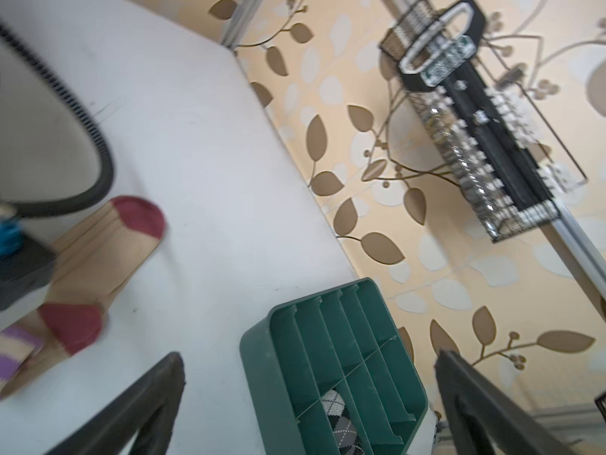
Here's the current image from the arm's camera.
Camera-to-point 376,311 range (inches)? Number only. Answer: 20.4
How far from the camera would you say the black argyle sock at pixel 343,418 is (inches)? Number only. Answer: 13.7
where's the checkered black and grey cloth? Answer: in the green divided tray
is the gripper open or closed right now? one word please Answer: open
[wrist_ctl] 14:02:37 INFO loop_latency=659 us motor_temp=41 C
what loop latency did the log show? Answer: 659 us
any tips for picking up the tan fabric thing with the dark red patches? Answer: pinch a fold of the soft fabric and lift it slowly so it doesn't snag on the things beside it.
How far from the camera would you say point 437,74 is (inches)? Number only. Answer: 15.4
